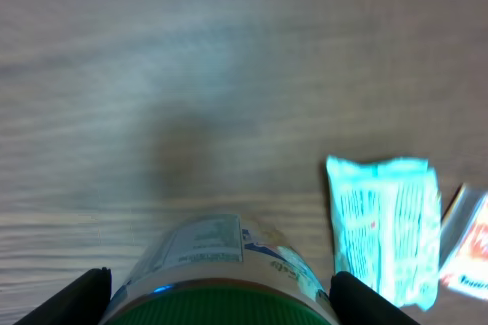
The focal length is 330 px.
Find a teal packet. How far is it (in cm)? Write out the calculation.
Location: (384, 193)
Endpoints: (334, 231), (439, 234)
Size in pixels = sqrt((439 - 334)^2 + (234 - 231)^2) = 105 px
Real size: about 7.2 cm
Distance from the camera = focal length * real size / size in pixels = 330 * 7.2 / 105 = 22.6 cm
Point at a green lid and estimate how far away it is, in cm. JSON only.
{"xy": [222, 316], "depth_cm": 6.5}
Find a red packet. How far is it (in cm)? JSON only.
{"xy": [480, 259], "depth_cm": 23.6}
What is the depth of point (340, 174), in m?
0.219
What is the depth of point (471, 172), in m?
0.257
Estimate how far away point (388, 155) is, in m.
0.246
